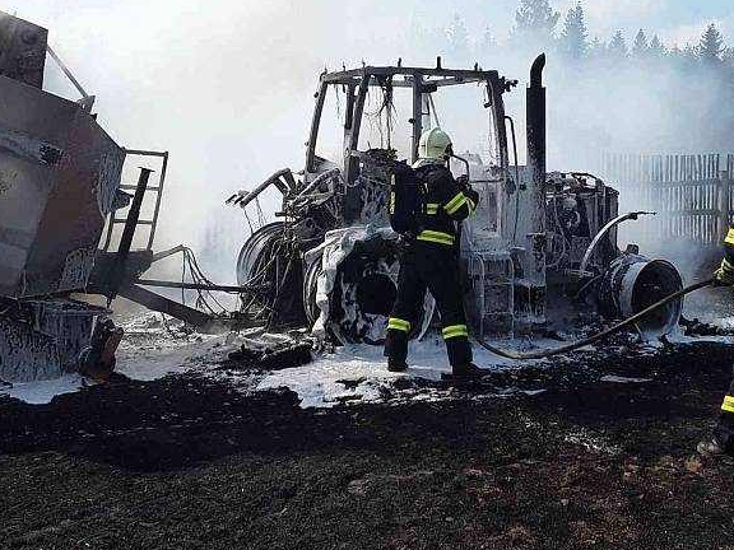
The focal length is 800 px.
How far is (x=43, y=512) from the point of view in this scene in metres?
3.54

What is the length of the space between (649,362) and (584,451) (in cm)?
282

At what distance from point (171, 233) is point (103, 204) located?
694 cm

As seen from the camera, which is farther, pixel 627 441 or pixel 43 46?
pixel 43 46

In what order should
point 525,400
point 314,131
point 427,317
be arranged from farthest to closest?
point 314,131 → point 427,317 → point 525,400

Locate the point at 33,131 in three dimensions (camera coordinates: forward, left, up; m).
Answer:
(5.62, 2.34, 1.01)

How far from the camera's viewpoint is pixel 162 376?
6271mm

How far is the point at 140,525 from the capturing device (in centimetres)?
340

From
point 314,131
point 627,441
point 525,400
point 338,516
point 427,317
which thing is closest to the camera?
point 338,516

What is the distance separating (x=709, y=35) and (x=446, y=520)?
8070 cm

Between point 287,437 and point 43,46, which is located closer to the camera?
point 287,437

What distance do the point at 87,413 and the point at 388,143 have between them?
375 cm

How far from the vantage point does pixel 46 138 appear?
5654 mm

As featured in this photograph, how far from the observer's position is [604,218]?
8872 mm

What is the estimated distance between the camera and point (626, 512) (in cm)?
348

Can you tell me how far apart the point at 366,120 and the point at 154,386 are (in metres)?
3.20

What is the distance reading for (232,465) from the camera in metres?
4.15

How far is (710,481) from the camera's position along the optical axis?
3859 mm

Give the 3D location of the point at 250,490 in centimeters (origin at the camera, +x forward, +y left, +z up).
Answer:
(379, 54, -101)

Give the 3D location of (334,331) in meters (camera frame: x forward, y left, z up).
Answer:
(6.74, 0.27, -0.47)

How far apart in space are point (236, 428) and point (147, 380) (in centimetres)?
158

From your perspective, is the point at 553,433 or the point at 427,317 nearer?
the point at 553,433

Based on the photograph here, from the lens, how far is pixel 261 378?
239 inches
